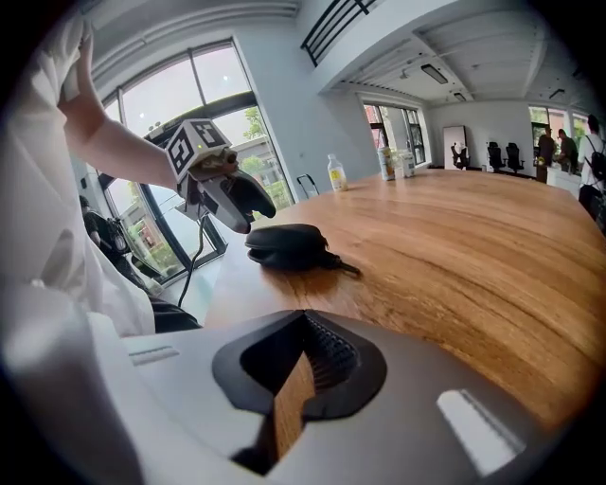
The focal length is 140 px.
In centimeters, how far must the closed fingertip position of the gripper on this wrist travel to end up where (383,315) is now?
8.6

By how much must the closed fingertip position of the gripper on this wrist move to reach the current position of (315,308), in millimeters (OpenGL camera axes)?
(20, -23, -47)

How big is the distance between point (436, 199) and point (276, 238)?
0.369 metres

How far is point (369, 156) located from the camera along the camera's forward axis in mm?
2782

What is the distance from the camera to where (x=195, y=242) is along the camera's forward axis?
247.0 centimetres

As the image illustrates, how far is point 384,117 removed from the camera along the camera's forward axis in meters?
2.782

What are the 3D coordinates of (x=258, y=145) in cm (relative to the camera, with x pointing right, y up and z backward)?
(-87.5, 179.7, -234.8)

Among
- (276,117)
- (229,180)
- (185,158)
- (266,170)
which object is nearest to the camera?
(185,158)

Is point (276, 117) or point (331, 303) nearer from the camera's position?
point (331, 303)

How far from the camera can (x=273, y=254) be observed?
0.748ft

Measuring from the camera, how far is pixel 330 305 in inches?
5.94

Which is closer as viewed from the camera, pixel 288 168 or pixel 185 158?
pixel 185 158

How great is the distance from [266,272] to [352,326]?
194 millimetres

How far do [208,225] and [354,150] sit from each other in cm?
329.9

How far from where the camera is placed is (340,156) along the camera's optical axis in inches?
100.72

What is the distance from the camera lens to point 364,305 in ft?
0.448

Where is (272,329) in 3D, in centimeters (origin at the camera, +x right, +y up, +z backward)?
(-1.8, -5.0, -7.4)

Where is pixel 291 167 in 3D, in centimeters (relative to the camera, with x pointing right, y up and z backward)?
(-23.8, 130.3, -237.3)

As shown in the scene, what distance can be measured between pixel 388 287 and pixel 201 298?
2.380 meters

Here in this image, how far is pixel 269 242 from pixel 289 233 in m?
0.038

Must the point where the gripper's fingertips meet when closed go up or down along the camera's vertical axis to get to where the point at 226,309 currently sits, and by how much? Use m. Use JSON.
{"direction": "down", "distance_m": 0.050}

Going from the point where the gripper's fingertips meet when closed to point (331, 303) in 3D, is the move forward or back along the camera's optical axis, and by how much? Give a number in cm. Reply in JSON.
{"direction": "forward", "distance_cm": 4.7}

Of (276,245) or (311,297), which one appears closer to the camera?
(311,297)

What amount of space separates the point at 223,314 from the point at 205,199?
0.167m

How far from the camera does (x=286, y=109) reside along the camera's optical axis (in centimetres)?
197.7

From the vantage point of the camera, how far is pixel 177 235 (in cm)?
229.0

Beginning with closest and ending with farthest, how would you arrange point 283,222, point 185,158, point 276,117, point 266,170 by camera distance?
point 185,158
point 283,222
point 276,117
point 266,170
